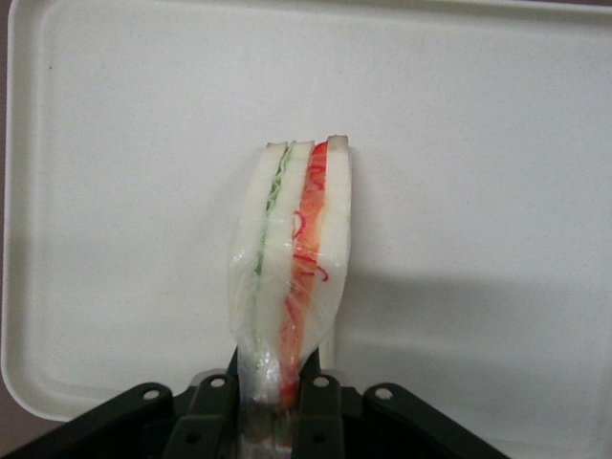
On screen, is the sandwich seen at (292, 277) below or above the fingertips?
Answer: above
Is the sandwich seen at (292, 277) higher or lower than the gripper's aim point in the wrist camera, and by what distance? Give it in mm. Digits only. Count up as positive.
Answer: 42
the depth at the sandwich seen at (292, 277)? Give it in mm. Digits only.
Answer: 132
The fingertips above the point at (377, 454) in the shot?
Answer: yes
